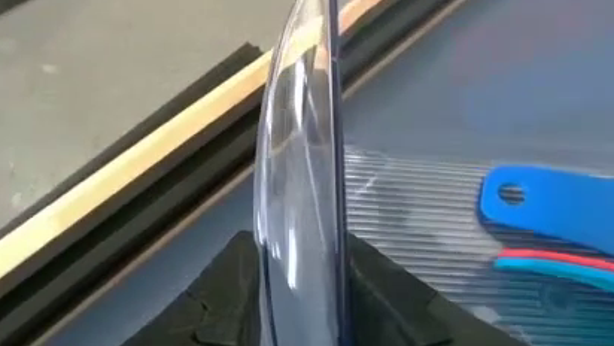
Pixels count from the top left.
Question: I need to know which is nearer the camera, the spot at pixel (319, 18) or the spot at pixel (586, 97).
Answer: The spot at pixel (319, 18), it seems.

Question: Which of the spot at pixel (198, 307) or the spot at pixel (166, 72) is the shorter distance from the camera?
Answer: I'd say the spot at pixel (198, 307).

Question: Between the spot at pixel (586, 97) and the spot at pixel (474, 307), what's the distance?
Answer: It's about 4.9in.

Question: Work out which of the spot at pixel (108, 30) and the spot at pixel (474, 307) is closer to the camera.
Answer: The spot at pixel (474, 307) is nearer the lens.

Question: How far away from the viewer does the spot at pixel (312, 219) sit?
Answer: The spot at pixel (312, 219) sits about 4.0in away.

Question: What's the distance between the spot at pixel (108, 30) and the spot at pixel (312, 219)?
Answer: The distance is about 49.6in.

